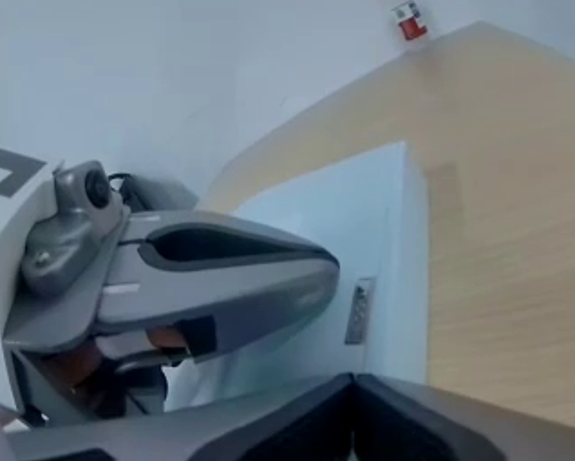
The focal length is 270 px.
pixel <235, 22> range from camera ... 73.4 centimeters
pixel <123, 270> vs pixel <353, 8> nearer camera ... pixel <123, 270>
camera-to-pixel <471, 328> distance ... 13.8 centimeters
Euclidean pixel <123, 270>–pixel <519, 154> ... 30.2 centimeters
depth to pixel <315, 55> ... 74.4 centimeters
